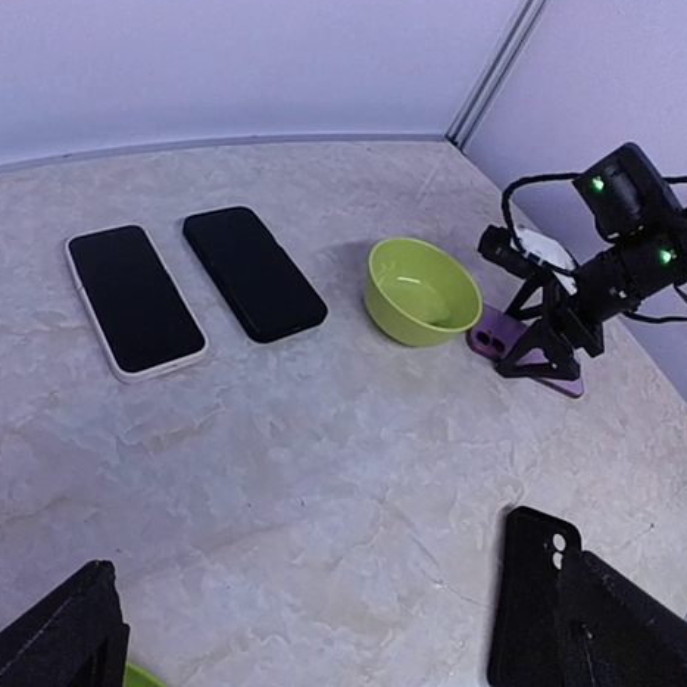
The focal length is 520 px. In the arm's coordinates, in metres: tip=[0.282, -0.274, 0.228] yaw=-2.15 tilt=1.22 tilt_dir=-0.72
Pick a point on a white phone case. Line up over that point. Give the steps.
White phone case: pixel (181, 362)
Going straight down, the gripper lands at: (204, 669)
Gap right in the image ≈ -0.041 m
Gap up in the image ≈ 0.205 m
Image right, in the arm's axes = (cos(yaw), sin(yaw)) = (cos(-2.15), sin(-2.15)) = (-0.547, -0.837)
Image up, in the arm's axes = (-sin(yaw), cos(yaw)) = (0.837, -0.547)
Move = gap right · image right + gap up · image up = -0.041 · (-0.547, -0.837) + 0.205 · (0.837, -0.547) = (0.194, -0.078) m
Target = tip + move = (0.282, -0.274) + (0.194, -0.078) = (0.476, -0.352) m
Distance to move = √(0.194² + (-0.078)²) = 0.209 m
Lined up already (within 0.02 m)? 0.209 ≥ 0.02, so no
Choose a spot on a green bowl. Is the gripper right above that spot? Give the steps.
Green bowl: pixel (421, 297)
Going straight down, the gripper lands at: (204, 669)
Gap right in the image ≈ 0.164 m
Gap up in the image ≈ 0.334 m
Image right, in the arm's axes = (cos(yaw), sin(yaw)) = (cos(-2.15), sin(-2.15)) = (-0.547, -0.837)
Image up, in the arm's axes = (-sin(yaw), cos(yaw)) = (0.837, -0.547)
Move = gap right · image right + gap up · image up = 0.164 · (-0.547, -0.837) + 0.334 · (0.837, -0.547) = (0.190, -0.320) m
Target = tip + move = (0.282, -0.274) + (0.190, -0.320) = (0.472, -0.594) m
Distance to move = √(0.190² + (-0.320)²) = 0.372 m
Lined up (within 0.02 m)? 0.372 ≥ 0.02, so no
